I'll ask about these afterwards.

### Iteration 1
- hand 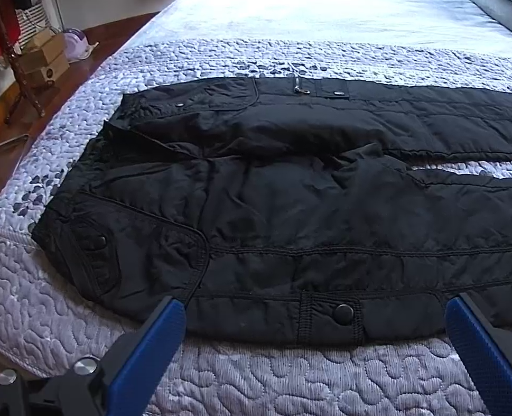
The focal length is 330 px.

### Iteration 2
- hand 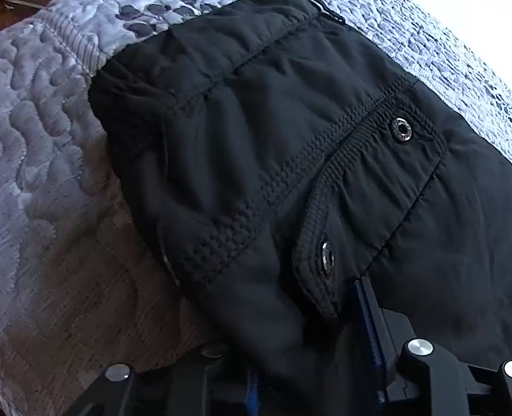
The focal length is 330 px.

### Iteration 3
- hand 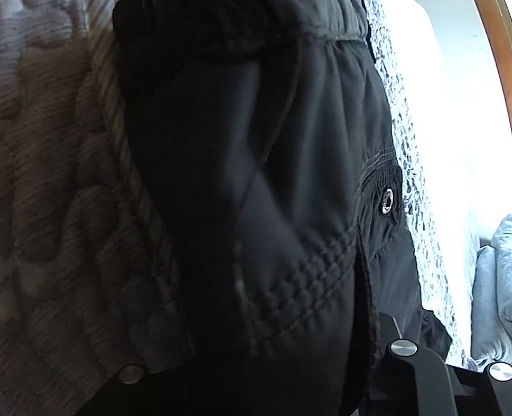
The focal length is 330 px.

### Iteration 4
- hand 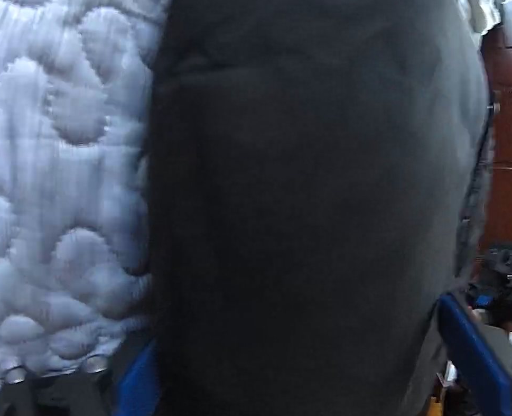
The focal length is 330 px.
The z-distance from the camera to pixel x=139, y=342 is 0.09 m.
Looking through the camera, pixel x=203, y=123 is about 0.08 m away.
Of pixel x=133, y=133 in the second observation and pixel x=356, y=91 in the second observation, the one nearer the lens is pixel x=133, y=133 in the second observation.
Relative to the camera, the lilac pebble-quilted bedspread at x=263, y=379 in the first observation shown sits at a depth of 0.27 m.
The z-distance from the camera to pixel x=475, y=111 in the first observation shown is 0.46 m.
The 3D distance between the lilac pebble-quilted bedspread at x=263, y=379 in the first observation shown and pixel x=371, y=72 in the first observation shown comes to 0.60 m.
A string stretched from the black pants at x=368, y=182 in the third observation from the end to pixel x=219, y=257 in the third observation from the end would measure 0.06 m.
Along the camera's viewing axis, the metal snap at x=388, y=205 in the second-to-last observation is 0.16 m out.
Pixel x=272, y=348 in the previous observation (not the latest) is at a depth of 0.07 m.
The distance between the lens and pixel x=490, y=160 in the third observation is 1.71 m.
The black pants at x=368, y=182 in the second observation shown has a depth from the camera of 0.12 m.
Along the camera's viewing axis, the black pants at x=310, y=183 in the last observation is 0.07 m out.
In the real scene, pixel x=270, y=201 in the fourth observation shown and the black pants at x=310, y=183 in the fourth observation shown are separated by 0.01 m, point to point.
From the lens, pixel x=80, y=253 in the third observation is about 0.10 m away.
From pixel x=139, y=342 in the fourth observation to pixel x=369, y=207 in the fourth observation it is 0.08 m.
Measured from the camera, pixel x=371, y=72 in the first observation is 0.60 m away.
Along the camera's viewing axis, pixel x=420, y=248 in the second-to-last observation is 0.49 m out.
